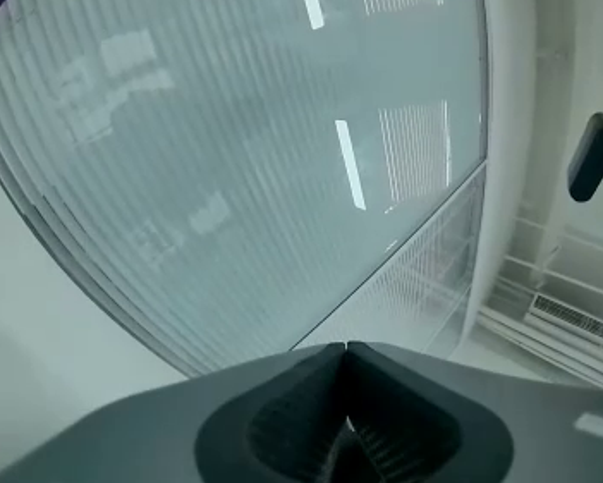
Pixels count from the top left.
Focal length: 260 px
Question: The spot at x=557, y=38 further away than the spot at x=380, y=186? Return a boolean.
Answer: True

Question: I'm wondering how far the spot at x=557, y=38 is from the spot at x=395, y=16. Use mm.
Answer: roughly 1834 mm

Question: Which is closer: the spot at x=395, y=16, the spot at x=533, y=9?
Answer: The spot at x=395, y=16 is nearer the lens.

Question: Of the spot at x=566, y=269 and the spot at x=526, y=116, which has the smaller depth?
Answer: The spot at x=526, y=116 is closest.

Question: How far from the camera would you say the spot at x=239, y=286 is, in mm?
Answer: 592 mm, roughly.

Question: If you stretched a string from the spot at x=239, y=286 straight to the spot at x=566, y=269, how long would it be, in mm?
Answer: ~2987 mm

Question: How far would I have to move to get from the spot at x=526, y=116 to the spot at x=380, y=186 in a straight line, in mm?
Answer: Roughly 1682 mm.

